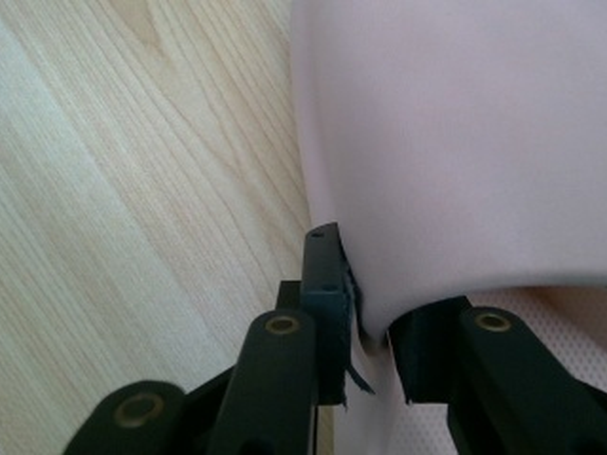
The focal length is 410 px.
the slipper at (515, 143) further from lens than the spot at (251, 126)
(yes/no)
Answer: no
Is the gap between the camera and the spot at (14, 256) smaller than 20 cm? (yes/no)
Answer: yes
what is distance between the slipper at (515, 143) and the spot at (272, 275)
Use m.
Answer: 0.100 m
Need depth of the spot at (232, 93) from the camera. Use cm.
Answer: 14.3 cm
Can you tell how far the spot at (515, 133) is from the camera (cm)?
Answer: 5.4 cm
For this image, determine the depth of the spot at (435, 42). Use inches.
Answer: 2.5 in
